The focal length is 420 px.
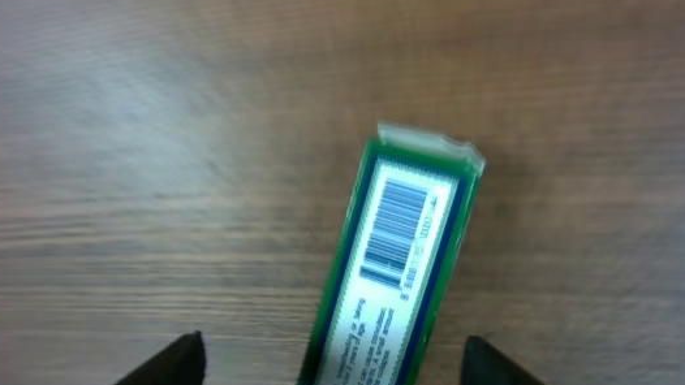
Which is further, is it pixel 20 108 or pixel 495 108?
pixel 20 108

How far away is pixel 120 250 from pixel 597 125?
0.499 ft

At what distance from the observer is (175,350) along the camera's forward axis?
80mm

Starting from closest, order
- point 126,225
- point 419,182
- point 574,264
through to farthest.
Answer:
point 419,182, point 574,264, point 126,225

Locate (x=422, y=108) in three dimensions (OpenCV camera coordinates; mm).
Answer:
(23, -24, 124)

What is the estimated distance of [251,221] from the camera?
13.3 centimetres

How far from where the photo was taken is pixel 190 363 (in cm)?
8.5

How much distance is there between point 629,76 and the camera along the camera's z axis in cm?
11.5

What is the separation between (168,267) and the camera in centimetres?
13.9

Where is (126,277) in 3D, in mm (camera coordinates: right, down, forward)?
(-74, 29, 141)

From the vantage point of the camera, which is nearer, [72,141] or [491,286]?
[491,286]

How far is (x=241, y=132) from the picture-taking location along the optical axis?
133 mm

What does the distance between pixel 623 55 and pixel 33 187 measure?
0.627 feet

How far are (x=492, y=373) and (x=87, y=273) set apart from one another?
0.135 m

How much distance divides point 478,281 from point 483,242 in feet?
0.038

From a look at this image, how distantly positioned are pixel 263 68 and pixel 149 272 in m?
0.078

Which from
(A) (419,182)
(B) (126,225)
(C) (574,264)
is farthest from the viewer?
(B) (126,225)

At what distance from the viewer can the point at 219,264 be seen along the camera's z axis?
0.136 m

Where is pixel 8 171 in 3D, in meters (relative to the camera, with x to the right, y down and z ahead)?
(-0.120, -0.008, 0.148)

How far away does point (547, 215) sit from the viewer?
11.9 cm

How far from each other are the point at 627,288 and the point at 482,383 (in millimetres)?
64

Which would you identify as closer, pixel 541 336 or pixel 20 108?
pixel 541 336

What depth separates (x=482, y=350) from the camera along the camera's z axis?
3.28 inches
